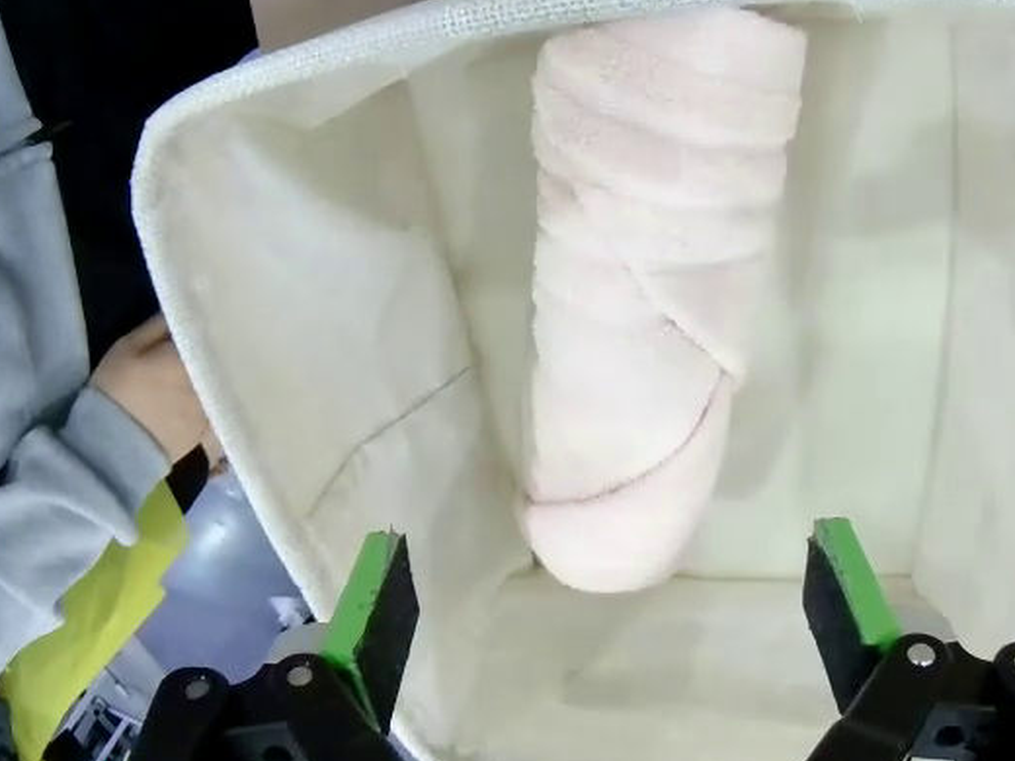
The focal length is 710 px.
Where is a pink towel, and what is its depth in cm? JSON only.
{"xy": [647, 297], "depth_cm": 20.0}
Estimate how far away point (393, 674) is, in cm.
11.4
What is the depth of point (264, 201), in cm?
17.4
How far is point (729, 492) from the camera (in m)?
0.31
